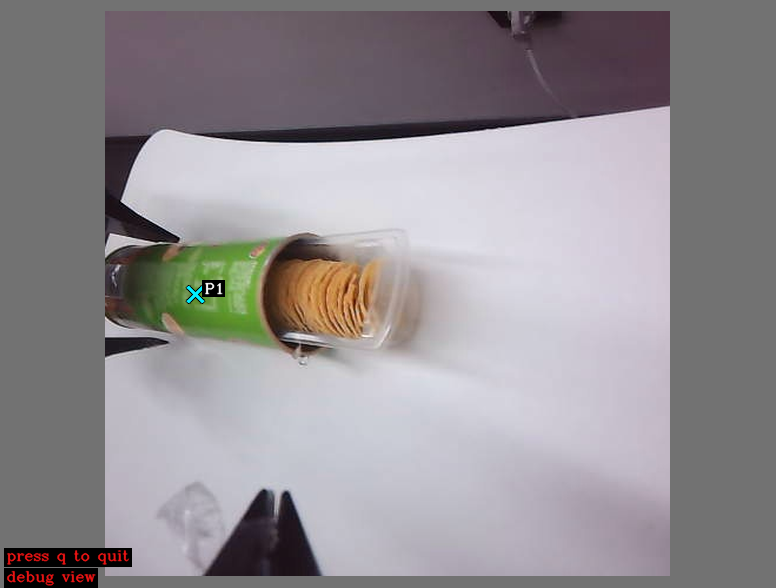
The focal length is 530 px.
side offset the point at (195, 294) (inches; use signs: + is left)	3
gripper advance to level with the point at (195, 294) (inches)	8
